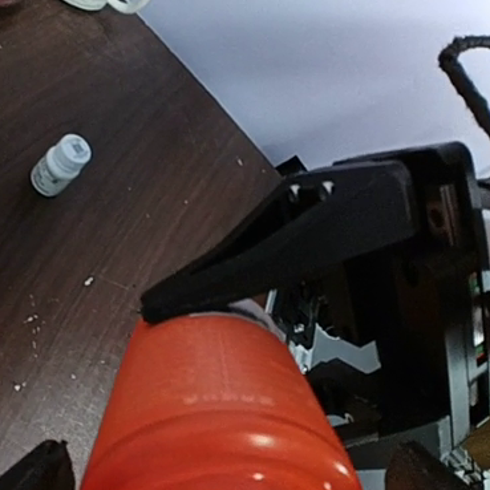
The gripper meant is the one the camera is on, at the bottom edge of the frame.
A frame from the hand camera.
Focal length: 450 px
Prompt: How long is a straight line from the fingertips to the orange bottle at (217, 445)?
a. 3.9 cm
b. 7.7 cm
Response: a

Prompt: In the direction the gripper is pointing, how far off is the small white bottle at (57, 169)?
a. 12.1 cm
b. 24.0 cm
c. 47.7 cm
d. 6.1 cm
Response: b

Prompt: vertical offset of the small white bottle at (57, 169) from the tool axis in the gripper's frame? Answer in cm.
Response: Up by 0.6 cm.

